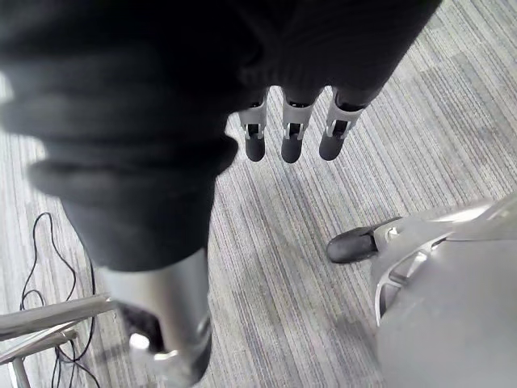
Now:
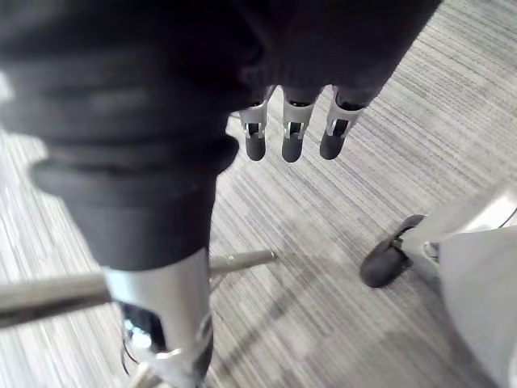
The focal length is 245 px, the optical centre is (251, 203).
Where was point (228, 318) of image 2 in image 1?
[118, 329]
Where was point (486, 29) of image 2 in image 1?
[439, 178]
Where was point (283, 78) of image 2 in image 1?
on the gripper
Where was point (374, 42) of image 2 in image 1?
on the gripper
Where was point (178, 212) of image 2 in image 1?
on the gripper
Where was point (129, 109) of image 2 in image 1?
on the gripper
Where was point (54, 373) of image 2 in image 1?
out of view
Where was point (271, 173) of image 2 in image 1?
hidden
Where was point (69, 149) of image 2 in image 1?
on the gripper
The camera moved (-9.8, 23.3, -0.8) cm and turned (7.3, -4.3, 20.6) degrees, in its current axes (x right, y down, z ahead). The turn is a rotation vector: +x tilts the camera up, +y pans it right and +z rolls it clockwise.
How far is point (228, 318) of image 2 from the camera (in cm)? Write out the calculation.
Same point in image 1: (118, 329)
Lens distortion: small
With the camera's turn undone = (118, 329) rotated by (-7.3, 4.3, -20.6) degrees = (191, 405)
Shift in y = 405 - 318 = 87 px
Pixels from centre = 405 - 203 = 202 px
Depth = (focal length × move down - pixels from centre × move ahead) / shift = (245 × 23.3 - 202 × (-0.8)) / 87 = (5708.5 - (-161.6)) / 87 = 5870.1 / 87 = 67.5 cm
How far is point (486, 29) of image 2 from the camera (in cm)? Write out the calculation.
Same point in image 1: (439, 178)
Lens distortion: too large to triangulate
Estimated depth ≈ 49.7 cm
